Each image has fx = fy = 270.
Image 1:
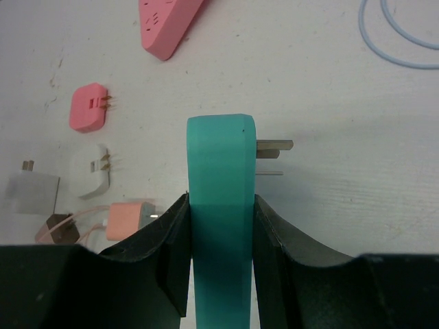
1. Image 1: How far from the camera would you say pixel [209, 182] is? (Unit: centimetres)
11.7
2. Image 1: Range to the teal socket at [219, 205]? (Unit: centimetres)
12.1
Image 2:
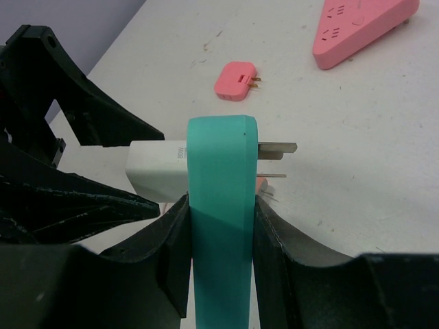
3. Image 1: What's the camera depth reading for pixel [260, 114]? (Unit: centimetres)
27.3
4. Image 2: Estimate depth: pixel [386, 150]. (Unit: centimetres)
30.2
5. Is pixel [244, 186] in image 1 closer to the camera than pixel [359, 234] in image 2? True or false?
true
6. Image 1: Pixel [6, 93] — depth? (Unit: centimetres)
50.5
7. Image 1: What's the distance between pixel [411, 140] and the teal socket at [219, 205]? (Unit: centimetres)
18.1
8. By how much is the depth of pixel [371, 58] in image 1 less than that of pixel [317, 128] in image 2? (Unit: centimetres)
10.9
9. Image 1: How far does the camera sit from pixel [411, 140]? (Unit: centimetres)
21.3
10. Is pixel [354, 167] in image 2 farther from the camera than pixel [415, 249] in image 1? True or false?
true
